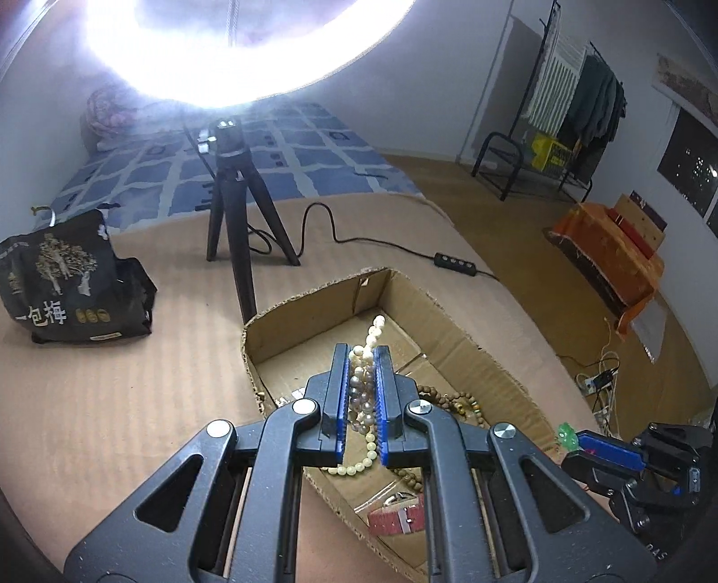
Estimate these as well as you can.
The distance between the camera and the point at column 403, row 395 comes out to 86 mm.
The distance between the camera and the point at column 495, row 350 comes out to 313 mm.
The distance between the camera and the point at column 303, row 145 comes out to 701 mm.
